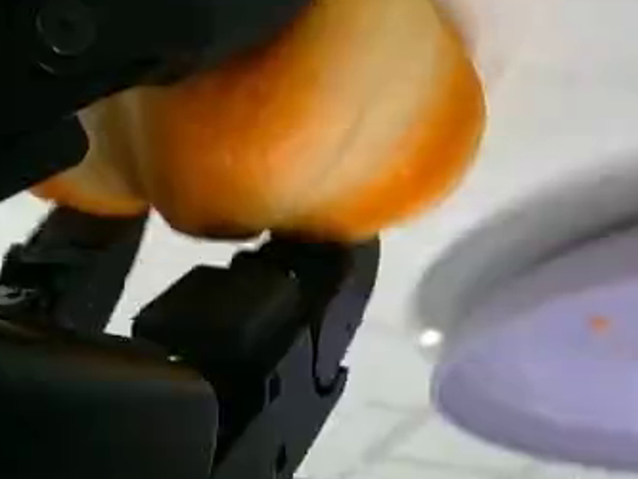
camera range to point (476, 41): 16.0 cm.
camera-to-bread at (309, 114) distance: 10.7 cm.
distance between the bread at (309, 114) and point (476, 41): 6.7 cm.
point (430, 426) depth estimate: 40.1 cm.
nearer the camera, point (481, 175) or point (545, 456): Point (481, 175).
